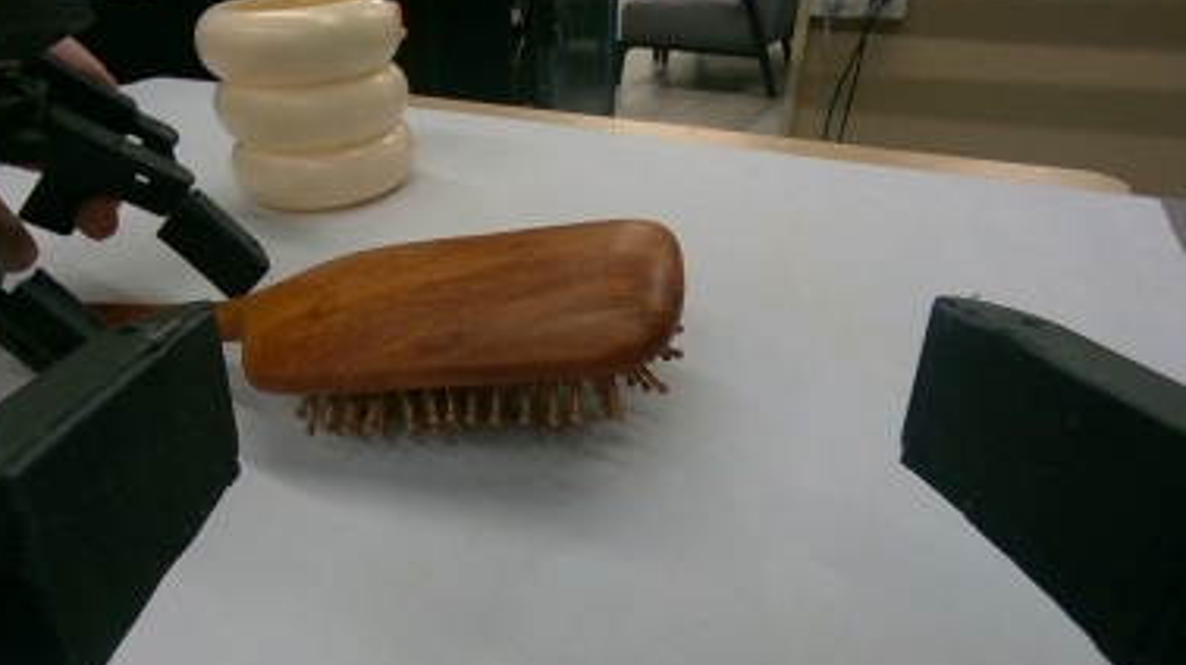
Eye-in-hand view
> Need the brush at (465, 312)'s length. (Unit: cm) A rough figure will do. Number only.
12
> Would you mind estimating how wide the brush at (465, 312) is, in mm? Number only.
58
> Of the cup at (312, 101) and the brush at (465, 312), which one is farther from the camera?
cup
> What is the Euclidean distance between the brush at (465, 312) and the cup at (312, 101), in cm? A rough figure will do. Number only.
21
